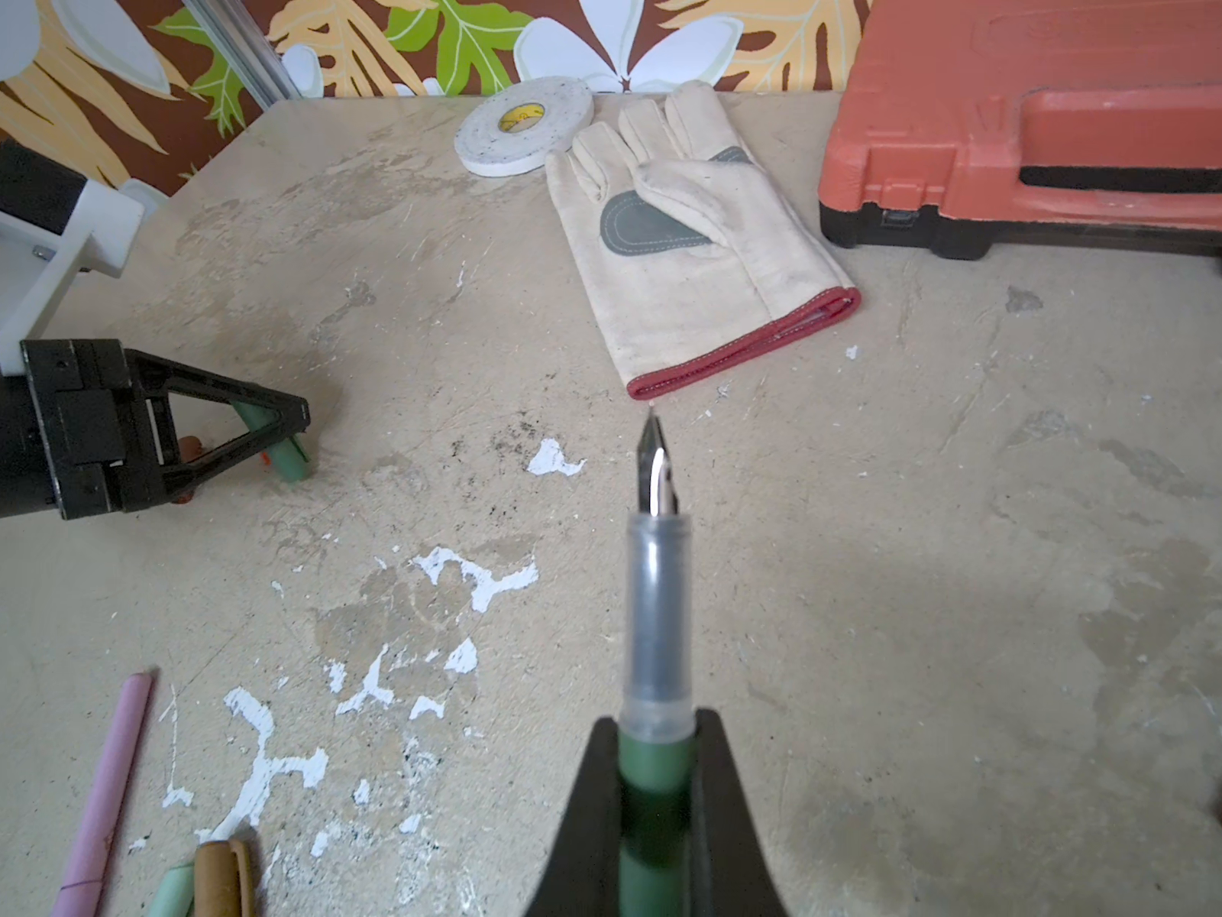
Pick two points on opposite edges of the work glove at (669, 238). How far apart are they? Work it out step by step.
True span ≈ 12.7 cm
Endpoints: (580, 275), (781, 193)
Span in the image = √((781 - 580)² + (275 - 193)²) = 217 px
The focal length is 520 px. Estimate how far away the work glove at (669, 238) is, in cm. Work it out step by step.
Depth = focal length × true span / span in the image = 520 × 12.7 / 217 = 30.4 cm
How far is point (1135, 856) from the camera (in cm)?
15.4
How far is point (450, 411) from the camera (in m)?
0.302
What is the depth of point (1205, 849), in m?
0.152
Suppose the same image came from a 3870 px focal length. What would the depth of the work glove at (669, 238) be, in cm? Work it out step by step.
Depth = focal length × true span / span in the image = 3870 × 12.7 / 217 = 226.5 cm
